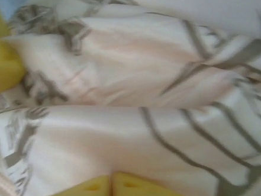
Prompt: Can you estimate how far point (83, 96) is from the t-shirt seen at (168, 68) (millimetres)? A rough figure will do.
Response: 38 millimeters

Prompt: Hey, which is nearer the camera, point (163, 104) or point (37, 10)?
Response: point (163, 104)

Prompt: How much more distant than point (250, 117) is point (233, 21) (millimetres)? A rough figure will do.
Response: 21 millimeters

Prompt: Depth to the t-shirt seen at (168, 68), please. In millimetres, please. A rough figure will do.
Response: 96 millimeters

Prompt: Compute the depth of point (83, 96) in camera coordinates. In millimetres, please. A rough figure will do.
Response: 100 millimeters

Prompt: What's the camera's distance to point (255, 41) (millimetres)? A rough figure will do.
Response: 94 millimeters

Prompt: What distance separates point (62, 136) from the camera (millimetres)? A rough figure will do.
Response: 86 millimeters

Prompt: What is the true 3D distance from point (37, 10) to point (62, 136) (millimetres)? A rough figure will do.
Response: 106 millimeters

